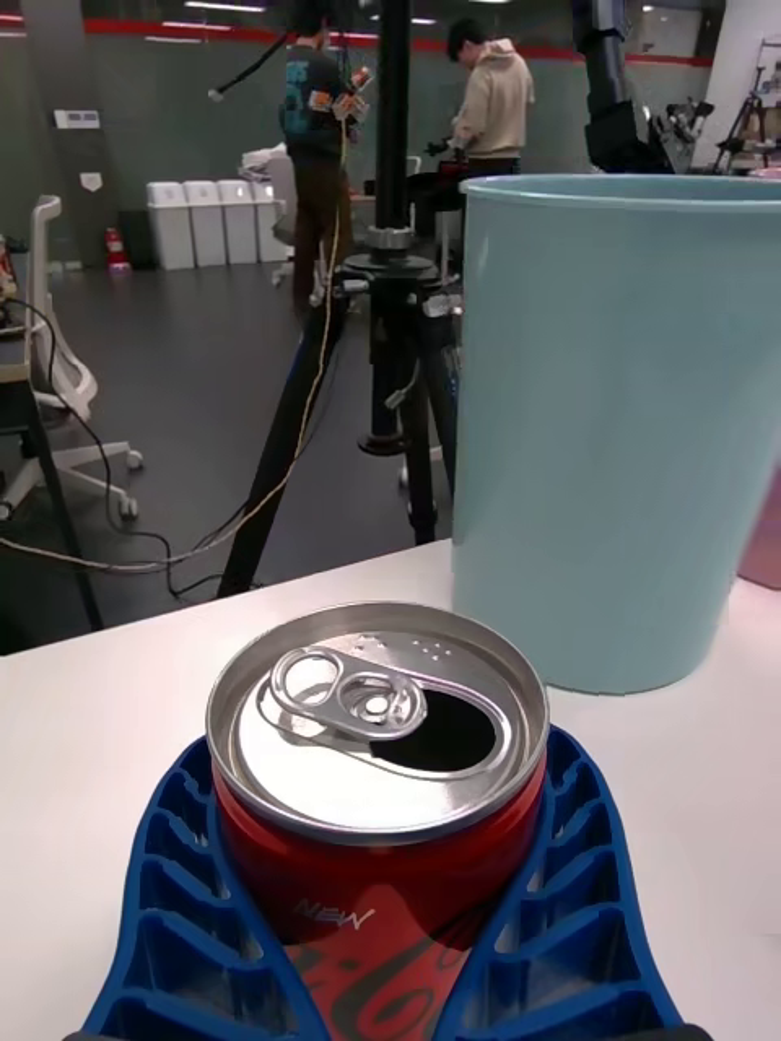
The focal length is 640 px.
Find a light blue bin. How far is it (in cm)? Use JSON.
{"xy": [619, 420], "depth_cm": 24.0}
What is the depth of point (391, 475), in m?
2.40
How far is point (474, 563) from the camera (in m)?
0.32
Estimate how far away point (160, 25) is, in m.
5.32
